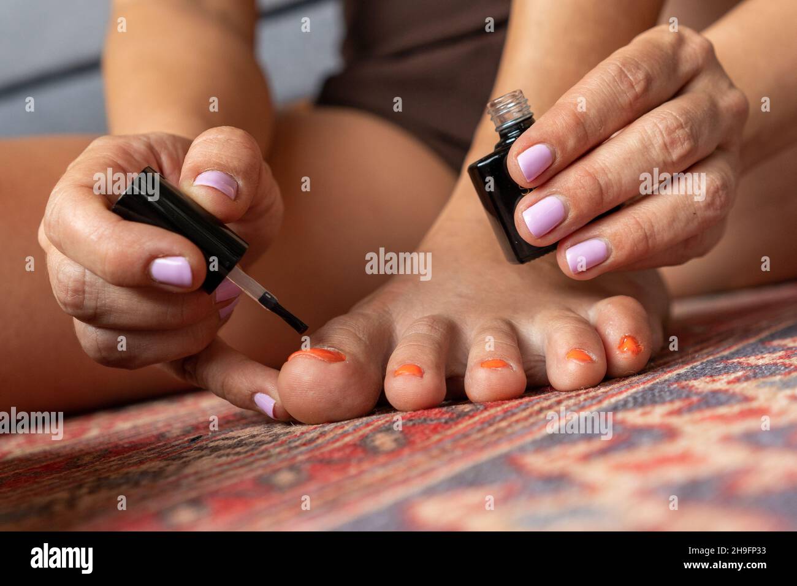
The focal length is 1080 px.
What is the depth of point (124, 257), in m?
0.250
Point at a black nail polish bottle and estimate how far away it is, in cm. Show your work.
Location: (499, 177)
Endpoints: (501, 95), (509, 262)
Span in pixels = sqrt((509 - 501)^2 + (262 - 95)^2) = 167 px
Real span ≈ 4.4 cm
Depth = focal length * real span / span in pixels = 1080 * 4.4 / 167 = 28.5 cm
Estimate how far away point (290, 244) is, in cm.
38.5
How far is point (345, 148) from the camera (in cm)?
42.4
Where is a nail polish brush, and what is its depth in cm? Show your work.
Location: (200, 232)
Endpoints: (133, 181), (307, 328)
Span in pixels = sqrt((307 - 133)^2 + (328 - 181)^2) = 228 px
Real span ≈ 5.4 cm
Depth = focal length * real span / span in pixels = 1080 * 5.4 / 228 = 25.6 cm
